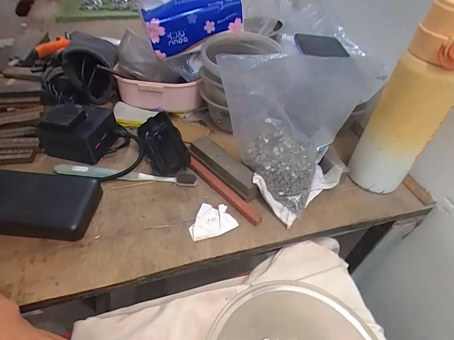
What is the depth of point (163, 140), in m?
0.387
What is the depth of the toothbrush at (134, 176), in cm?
37.5
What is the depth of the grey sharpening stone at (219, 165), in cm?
38.0
